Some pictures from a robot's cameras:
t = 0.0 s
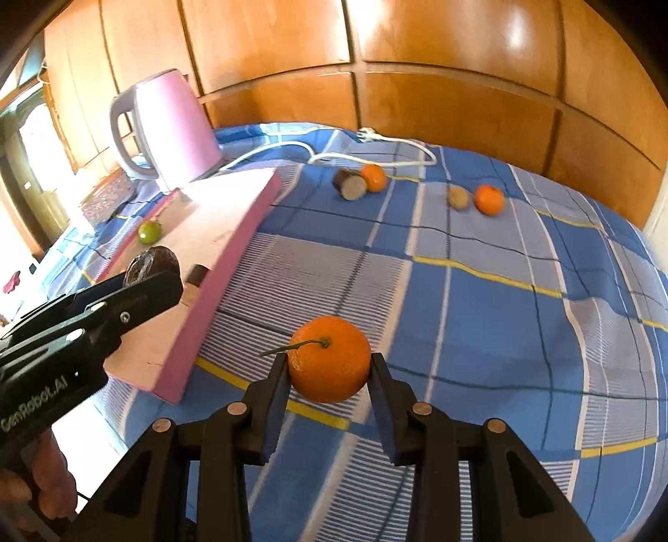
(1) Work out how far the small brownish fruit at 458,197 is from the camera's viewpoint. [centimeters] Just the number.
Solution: 25.7
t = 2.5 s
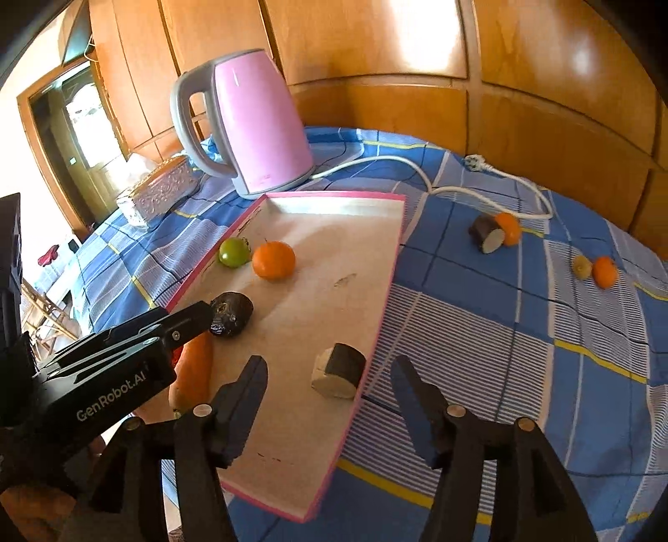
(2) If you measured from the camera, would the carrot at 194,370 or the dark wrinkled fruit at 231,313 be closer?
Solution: carrot
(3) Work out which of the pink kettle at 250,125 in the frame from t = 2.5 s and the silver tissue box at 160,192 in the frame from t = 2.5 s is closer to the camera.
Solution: pink kettle
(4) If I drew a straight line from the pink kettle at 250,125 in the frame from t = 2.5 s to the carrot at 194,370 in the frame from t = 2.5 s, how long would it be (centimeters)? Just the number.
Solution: 31.4
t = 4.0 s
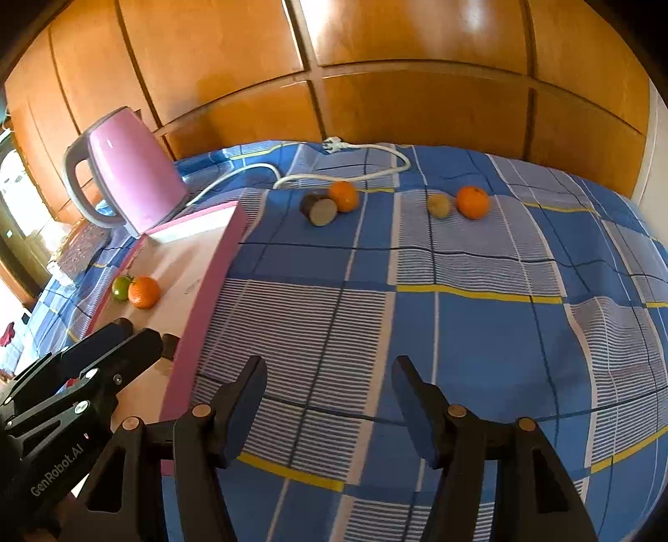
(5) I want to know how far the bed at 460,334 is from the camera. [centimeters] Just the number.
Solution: 16.8
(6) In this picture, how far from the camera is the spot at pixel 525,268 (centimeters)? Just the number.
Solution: 19.0
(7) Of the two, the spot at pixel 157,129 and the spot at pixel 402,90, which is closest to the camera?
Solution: spot at pixel 402,90
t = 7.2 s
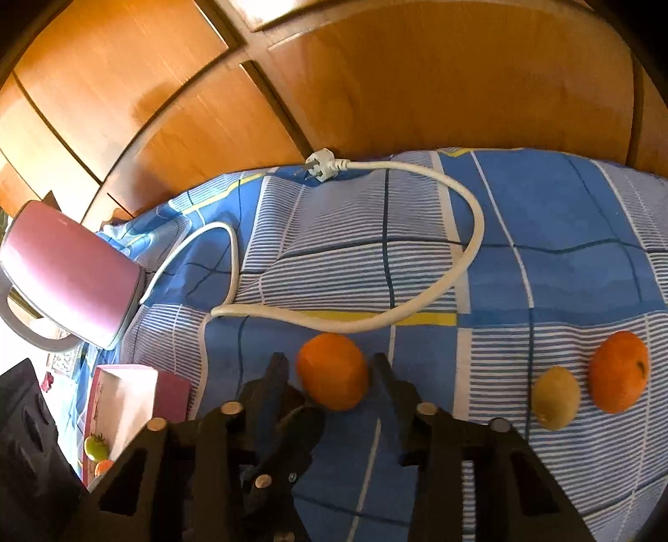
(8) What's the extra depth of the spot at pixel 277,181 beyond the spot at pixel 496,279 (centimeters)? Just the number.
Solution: 11.8
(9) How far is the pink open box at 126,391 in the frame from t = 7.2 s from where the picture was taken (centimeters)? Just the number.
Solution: 19.8
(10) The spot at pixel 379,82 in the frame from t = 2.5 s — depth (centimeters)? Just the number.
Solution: 33.7
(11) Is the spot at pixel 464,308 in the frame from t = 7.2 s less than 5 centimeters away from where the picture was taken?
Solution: No
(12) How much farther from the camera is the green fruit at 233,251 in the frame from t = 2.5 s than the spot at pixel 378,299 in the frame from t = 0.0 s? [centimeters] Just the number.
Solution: 5.5
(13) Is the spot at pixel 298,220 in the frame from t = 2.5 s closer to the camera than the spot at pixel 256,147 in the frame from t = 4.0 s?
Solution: Yes
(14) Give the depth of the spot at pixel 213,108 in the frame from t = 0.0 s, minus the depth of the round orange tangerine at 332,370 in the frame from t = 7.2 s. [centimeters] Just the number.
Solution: 35.0
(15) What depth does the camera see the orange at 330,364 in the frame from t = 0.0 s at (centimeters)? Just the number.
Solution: 9.9
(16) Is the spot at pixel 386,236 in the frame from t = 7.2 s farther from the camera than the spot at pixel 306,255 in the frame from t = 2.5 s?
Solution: No
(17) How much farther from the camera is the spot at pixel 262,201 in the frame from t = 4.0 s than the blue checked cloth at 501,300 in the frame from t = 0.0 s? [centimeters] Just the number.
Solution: 13.5
